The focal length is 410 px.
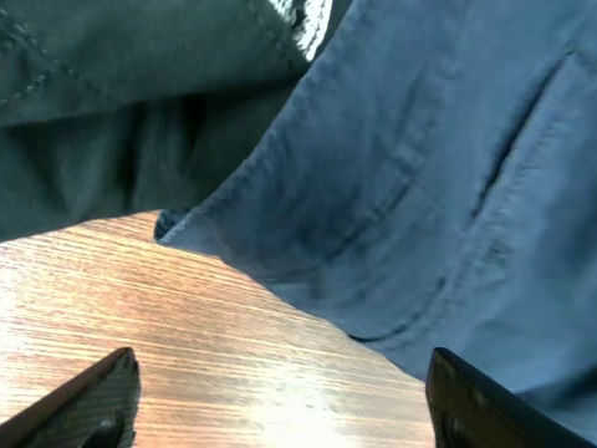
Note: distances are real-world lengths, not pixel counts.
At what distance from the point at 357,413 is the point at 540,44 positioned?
0.656 ft

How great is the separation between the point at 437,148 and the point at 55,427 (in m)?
0.161

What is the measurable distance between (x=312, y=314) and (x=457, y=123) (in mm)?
104

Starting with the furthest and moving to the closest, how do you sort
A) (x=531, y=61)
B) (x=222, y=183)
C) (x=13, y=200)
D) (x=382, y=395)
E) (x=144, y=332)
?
1. (x=382, y=395)
2. (x=531, y=61)
3. (x=144, y=332)
4. (x=222, y=183)
5. (x=13, y=200)

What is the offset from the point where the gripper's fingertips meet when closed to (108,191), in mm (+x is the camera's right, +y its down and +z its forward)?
(-51, -43, 18)

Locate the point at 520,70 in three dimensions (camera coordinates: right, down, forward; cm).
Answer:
(10.0, -6.9, 18.3)

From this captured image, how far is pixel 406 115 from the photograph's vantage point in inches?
6.31

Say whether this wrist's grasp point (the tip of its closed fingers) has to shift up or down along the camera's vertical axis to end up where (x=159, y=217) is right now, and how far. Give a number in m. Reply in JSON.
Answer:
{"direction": "up", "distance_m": 0.036}

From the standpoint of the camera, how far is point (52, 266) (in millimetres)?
137

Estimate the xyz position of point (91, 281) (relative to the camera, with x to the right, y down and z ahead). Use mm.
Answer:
(-75, 21, 143)

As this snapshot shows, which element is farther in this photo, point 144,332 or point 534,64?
point 534,64

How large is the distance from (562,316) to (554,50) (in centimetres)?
14.7

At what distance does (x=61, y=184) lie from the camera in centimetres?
10.1

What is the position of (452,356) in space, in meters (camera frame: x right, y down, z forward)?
(0.033, 0.028, 0.087)

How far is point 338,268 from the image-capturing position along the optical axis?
0.541 ft

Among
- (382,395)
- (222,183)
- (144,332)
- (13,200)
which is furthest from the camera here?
(382,395)

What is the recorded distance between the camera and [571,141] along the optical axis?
204 millimetres

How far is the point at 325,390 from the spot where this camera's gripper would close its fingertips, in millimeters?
118

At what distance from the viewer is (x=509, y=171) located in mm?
196

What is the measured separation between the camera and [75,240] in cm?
13.7

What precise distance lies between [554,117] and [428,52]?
85mm

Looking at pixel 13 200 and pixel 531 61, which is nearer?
pixel 13 200

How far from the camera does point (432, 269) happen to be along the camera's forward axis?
187 millimetres

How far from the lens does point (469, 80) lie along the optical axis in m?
0.172

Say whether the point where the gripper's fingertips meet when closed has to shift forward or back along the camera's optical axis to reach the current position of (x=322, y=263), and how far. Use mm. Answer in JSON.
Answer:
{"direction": "forward", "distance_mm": 67}

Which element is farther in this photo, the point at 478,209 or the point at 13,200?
the point at 478,209
